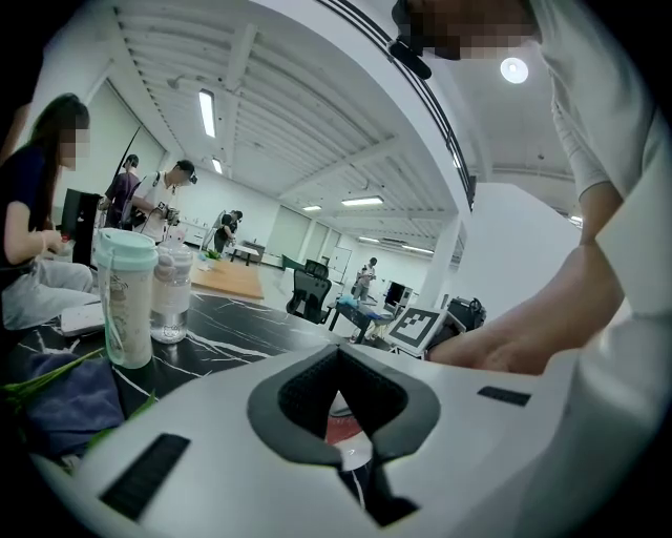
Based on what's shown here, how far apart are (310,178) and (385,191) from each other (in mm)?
1782

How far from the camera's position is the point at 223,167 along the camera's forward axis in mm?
3622

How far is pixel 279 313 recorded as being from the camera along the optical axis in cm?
53.4

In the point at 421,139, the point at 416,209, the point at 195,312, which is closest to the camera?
the point at 195,312

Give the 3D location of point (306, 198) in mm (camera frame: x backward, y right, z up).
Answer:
(-5046, -1059, 2392)

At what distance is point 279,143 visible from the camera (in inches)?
95.19

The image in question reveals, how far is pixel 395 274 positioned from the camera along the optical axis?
17.305ft

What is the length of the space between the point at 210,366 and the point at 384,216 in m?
4.314

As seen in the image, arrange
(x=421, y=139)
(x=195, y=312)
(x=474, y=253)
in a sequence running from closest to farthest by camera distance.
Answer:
(x=195, y=312) < (x=421, y=139) < (x=474, y=253)

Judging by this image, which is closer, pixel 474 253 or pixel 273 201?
pixel 474 253

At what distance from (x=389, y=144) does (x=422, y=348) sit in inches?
90.62

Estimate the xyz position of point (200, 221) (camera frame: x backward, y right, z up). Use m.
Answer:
(-4.057, -4.423, 1.533)

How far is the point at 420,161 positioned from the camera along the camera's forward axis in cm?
153.0

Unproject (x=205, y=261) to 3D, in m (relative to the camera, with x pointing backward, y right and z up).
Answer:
(-1.483, -1.486, 0.086)

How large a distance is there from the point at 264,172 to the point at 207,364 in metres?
5.112

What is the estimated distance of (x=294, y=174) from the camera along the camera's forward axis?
3.682 metres

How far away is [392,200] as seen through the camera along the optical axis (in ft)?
11.021

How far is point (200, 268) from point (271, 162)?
10.822ft

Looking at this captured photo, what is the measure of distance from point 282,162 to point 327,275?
3.027m

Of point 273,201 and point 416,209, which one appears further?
point 273,201

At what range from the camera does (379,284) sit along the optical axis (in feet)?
18.174

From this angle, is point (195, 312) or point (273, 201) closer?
point (195, 312)

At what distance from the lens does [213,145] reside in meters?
2.676
